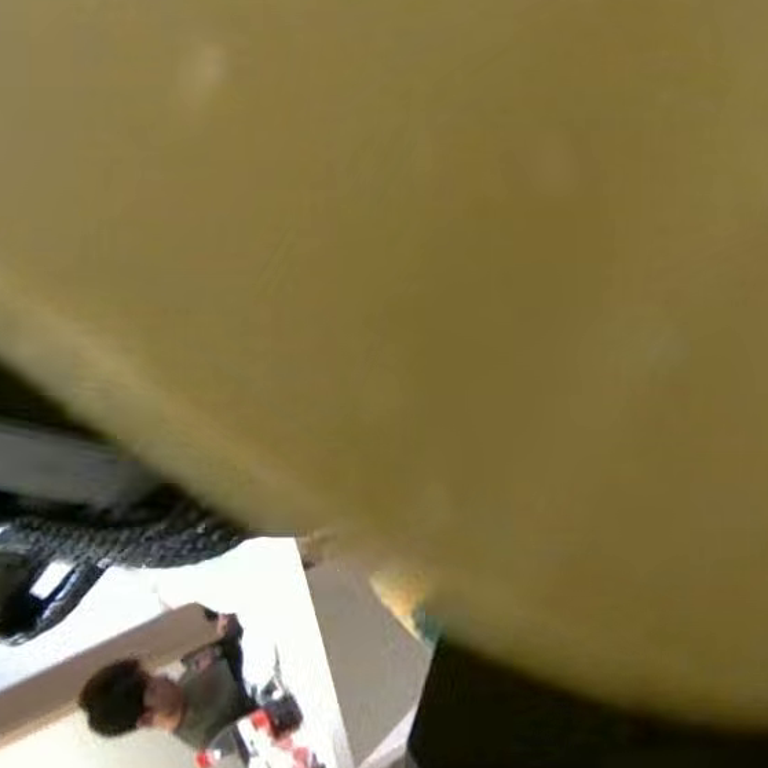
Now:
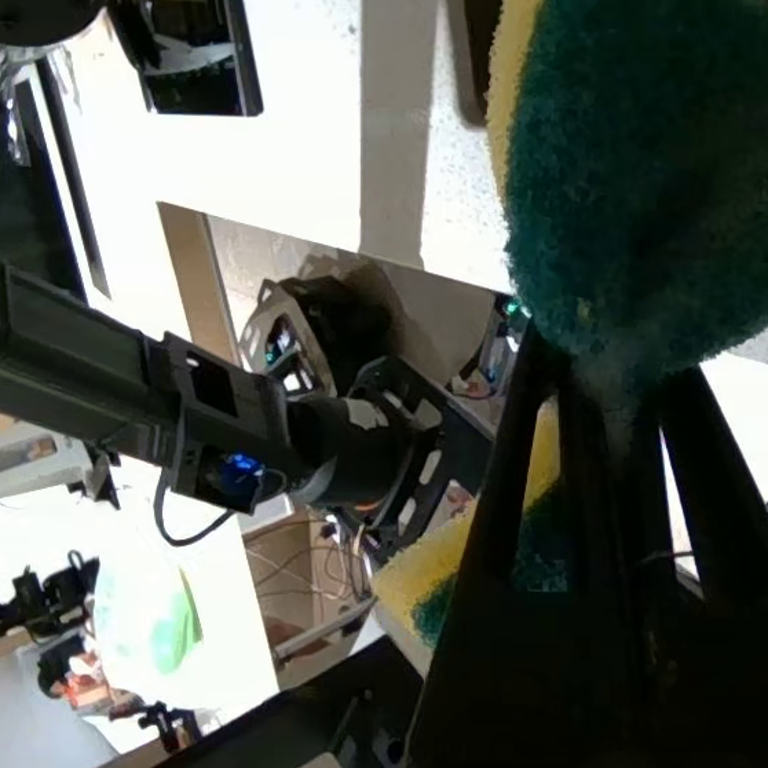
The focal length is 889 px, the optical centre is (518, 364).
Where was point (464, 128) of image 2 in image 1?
hidden
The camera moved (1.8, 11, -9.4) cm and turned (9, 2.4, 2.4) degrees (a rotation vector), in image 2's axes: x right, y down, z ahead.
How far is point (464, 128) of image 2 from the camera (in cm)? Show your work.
Same point in image 1: hidden, so can't triangulate
Depth by eye ≈ 53.0 cm
